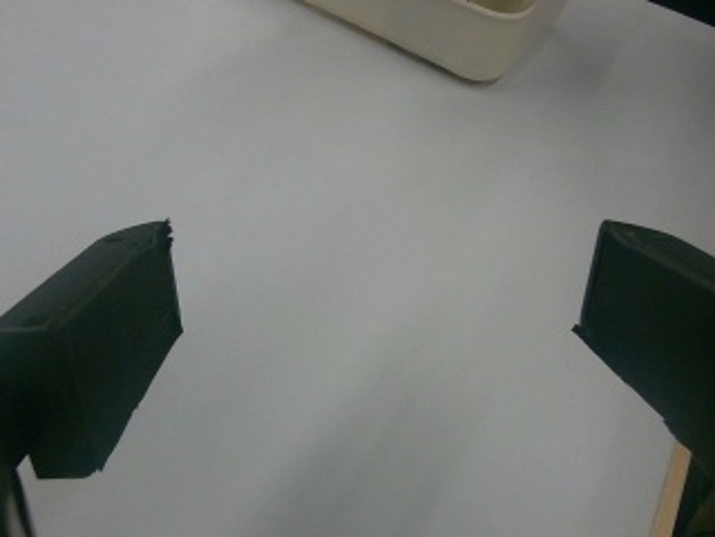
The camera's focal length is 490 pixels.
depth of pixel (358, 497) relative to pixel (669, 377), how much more 3.6 inches
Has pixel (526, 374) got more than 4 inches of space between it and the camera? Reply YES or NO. YES
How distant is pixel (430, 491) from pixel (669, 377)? 4.6 inches
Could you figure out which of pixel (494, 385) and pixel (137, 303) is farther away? pixel (494, 385)
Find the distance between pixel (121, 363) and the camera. 3.0 inches
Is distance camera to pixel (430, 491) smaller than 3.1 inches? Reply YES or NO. NO
